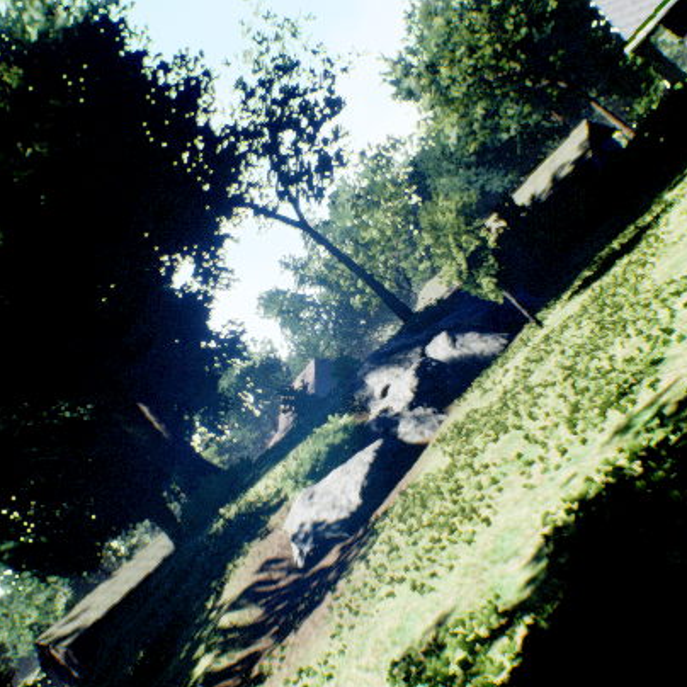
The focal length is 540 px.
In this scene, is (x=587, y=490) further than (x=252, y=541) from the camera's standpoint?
No

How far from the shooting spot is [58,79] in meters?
24.4

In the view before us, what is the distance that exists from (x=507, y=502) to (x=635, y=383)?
83.0 inches

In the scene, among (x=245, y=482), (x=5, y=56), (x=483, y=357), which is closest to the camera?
(x=483, y=357)

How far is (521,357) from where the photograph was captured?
1472cm

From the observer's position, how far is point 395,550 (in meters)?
8.58

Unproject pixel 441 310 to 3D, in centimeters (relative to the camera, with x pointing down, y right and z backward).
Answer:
(-151, 440, -2498)

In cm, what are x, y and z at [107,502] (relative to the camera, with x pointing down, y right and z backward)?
(1185, -1759, -3973)

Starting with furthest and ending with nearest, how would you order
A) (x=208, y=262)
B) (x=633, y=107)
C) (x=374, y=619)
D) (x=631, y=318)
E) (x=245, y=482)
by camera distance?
(x=633, y=107) > (x=208, y=262) > (x=245, y=482) > (x=631, y=318) > (x=374, y=619)

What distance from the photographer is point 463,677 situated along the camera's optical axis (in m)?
4.30

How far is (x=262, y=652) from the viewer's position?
32.2 ft

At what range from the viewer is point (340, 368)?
83.7 feet

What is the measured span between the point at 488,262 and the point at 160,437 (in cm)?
2179

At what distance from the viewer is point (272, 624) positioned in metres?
10.6

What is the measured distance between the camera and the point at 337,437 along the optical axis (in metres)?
15.6

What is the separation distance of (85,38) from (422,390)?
22378mm

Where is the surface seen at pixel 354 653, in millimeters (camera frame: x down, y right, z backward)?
(3667, 121, -6482)

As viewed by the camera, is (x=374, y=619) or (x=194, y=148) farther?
(x=194, y=148)

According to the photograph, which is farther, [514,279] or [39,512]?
[39,512]

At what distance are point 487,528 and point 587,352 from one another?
4361 millimetres

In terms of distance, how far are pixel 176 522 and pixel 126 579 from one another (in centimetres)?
844

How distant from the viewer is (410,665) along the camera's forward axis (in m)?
5.21

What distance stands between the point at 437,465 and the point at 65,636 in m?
43.8
